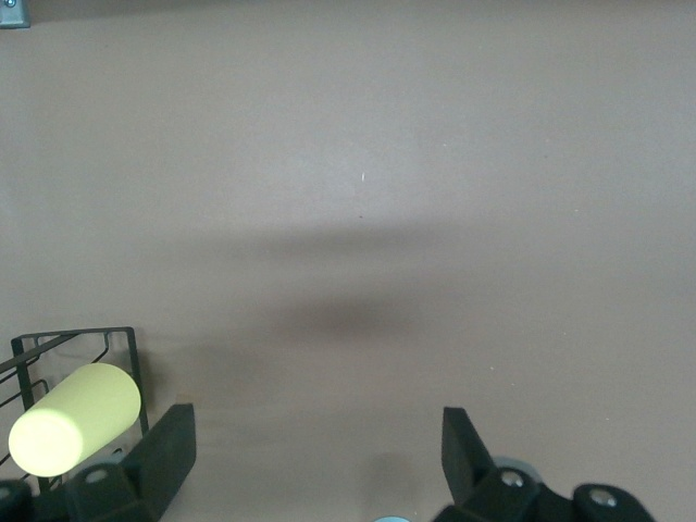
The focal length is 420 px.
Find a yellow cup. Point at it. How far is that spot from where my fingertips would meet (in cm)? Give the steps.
Where the fingertips would meet: pixel (323, 415), depth ~ 16.4 cm
Yellow cup: pixel (92, 407), depth ~ 35.5 cm
Ahead = object depth - fingertip depth = 35.5 - 16.4 = 19.1 cm
Right of the fingertips ~ -20.9 cm
Down from the fingertips ~ 6.3 cm
Total distance = sqrt(ahead**2 + right**2 + down**2) = sqrt(19.1**2 + (-20.9)**2 + 6.3**2) = 29.0 cm
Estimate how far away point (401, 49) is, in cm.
43.0
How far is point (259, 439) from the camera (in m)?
0.493
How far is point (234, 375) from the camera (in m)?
0.481
